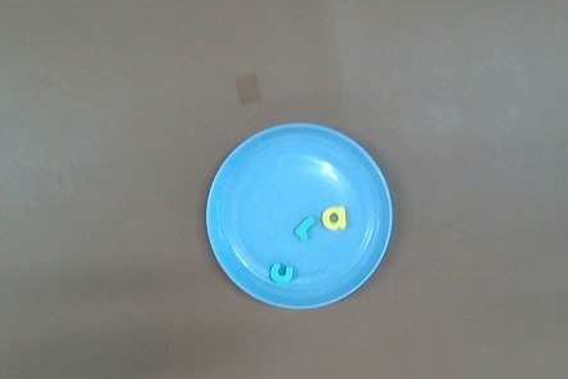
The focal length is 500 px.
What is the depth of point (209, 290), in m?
0.569
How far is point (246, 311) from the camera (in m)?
0.571
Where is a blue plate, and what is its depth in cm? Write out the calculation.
Pixel: (293, 257)
Edges: (206, 216), (392, 216)
Span in pixels = 392 - 206 = 186 px
Real span ≈ 19.8 cm
Depth = focal length * real span / span in pixels = 500 * 19.8 / 186 = 53.2 cm
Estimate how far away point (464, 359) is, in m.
0.573
